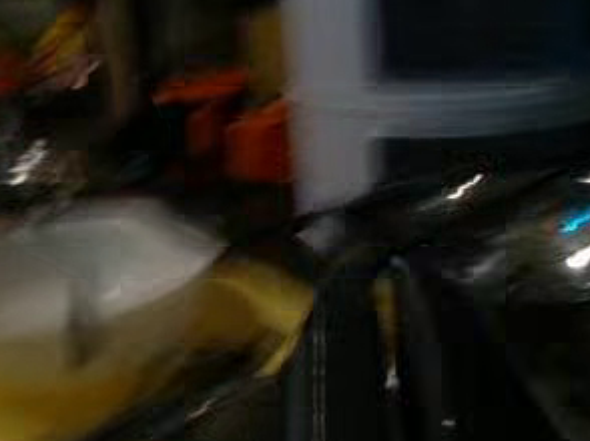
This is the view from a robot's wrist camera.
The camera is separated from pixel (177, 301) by 0.388 m.
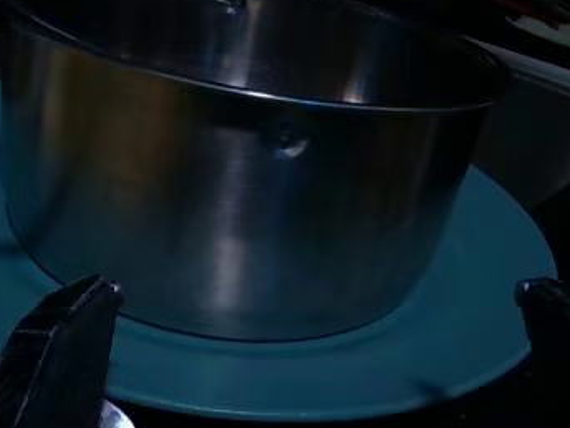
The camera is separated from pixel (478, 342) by 0.182 m.
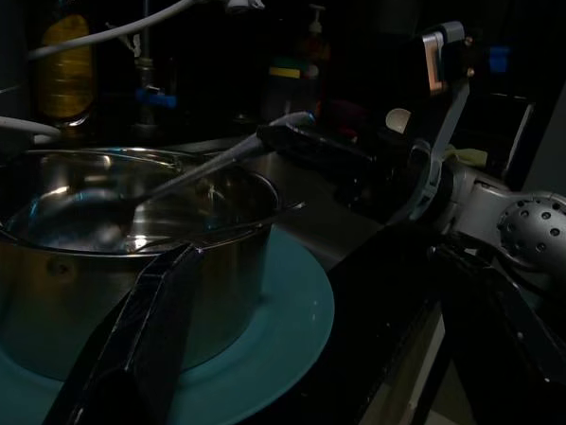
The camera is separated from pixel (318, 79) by 0.917 m.
